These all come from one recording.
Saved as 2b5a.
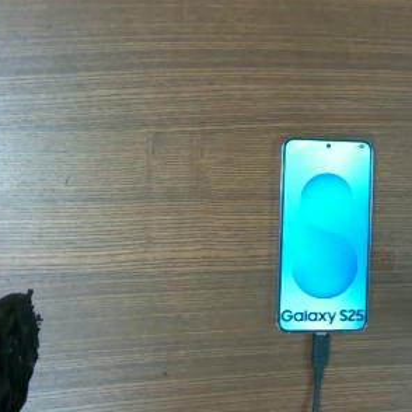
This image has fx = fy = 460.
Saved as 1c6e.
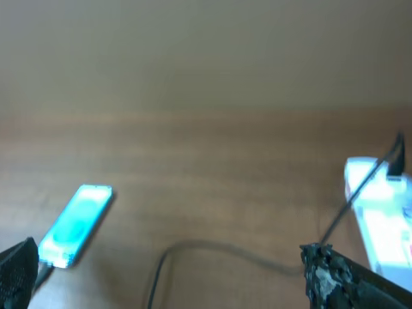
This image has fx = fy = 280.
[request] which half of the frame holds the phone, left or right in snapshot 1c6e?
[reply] left
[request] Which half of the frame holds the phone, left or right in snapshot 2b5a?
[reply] right
